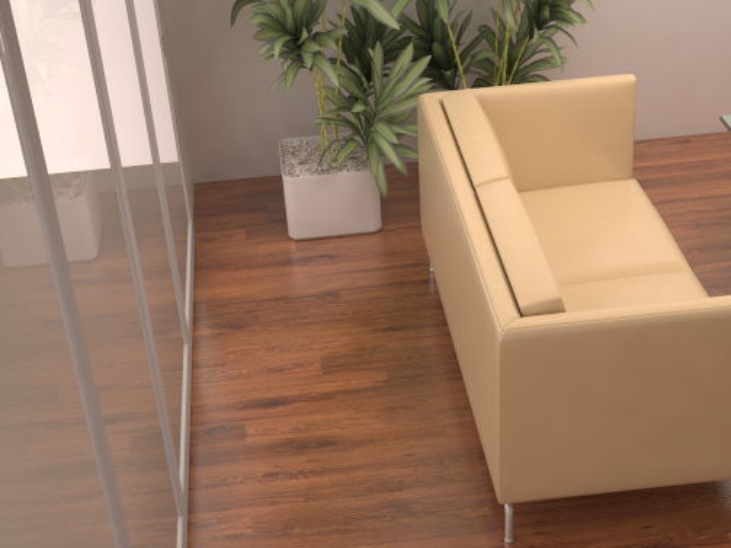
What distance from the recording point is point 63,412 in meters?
2.31

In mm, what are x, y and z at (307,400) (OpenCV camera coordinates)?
(-217, 470, 4749)

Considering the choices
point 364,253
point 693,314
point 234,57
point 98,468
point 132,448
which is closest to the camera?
point 98,468

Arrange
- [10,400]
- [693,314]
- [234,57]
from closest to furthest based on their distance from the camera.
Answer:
[10,400] < [693,314] < [234,57]

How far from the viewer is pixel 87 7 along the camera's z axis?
3233 millimetres

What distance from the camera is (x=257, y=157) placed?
21.0ft

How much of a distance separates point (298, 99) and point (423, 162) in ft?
4.36

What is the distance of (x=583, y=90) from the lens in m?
5.12

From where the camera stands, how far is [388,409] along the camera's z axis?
4.67 m

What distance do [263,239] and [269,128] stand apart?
0.70m

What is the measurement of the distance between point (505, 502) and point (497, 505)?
255 mm

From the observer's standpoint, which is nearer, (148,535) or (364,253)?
(148,535)

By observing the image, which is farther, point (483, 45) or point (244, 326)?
point (483, 45)

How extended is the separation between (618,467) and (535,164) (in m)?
1.68

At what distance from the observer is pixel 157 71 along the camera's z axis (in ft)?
16.5

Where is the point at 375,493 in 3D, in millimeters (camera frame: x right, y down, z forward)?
(34, 735, 4257)

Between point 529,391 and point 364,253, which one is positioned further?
point 364,253

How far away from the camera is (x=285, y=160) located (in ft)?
19.3

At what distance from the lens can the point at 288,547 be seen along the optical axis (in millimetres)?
4047

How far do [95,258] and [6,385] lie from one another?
103cm

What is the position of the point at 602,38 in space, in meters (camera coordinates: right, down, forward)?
(1.13, -1.11, 6.26)

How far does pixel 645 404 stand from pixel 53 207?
2.02 metres

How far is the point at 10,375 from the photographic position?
1.94m
